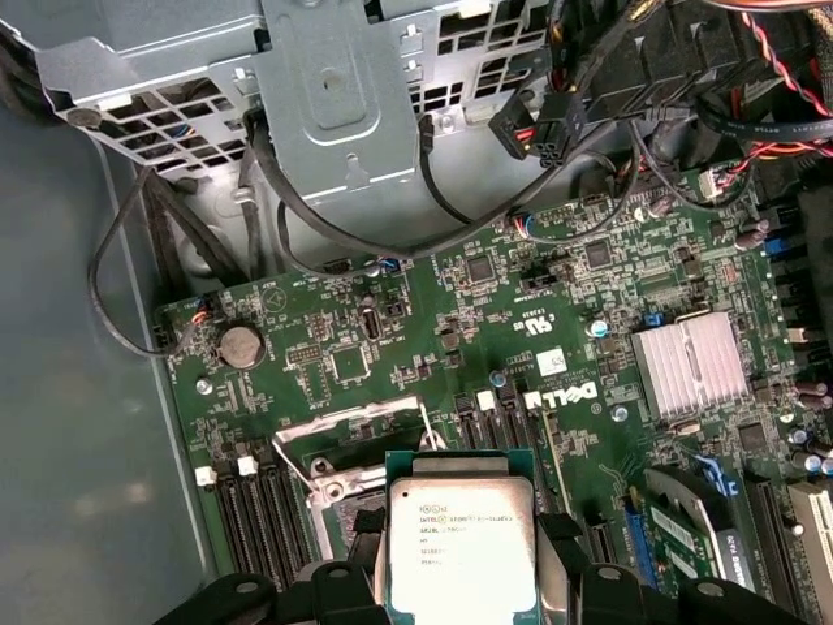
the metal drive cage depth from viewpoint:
6.8 inches.
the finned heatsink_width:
1.9 inches.
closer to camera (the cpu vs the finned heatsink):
The cpu.
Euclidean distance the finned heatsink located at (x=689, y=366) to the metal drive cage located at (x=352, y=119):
7.4 inches.
